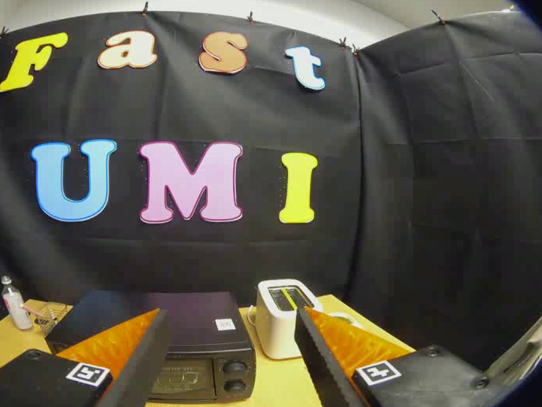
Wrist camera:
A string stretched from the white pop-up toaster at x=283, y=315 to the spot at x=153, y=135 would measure 73 cm.
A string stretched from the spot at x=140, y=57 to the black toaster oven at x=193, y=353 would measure 104 cm.
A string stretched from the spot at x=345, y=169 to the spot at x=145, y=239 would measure 88 cm.
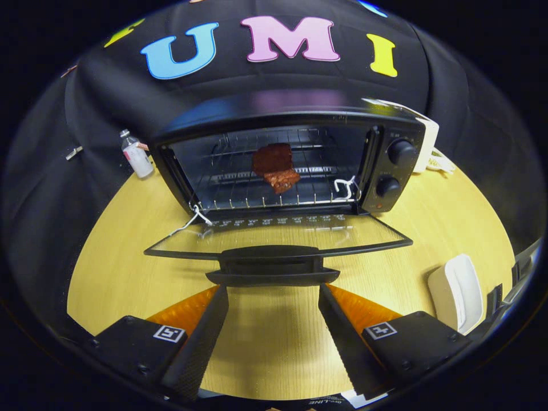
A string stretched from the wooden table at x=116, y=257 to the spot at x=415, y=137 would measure 55 cm.
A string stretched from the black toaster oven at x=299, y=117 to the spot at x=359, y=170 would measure 12 cm.
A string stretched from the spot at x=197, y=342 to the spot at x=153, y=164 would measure 61 cm.
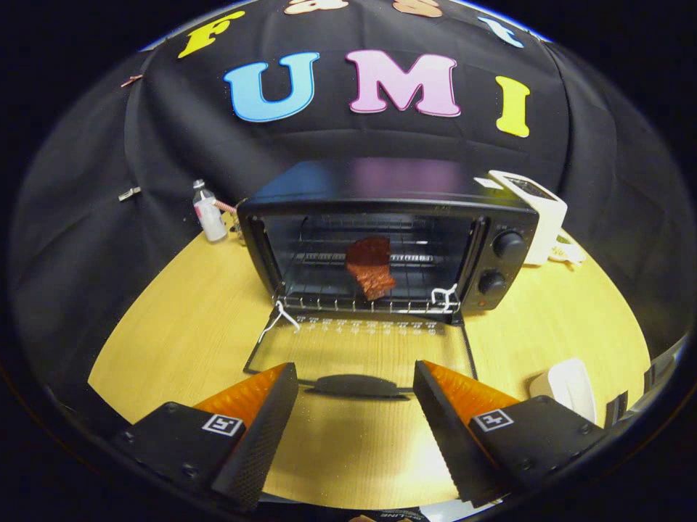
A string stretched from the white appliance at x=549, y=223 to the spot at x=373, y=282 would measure 35 cm.
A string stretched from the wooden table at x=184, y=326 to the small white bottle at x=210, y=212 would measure 32 cm.
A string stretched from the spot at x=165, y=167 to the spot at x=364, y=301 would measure 88 cm.
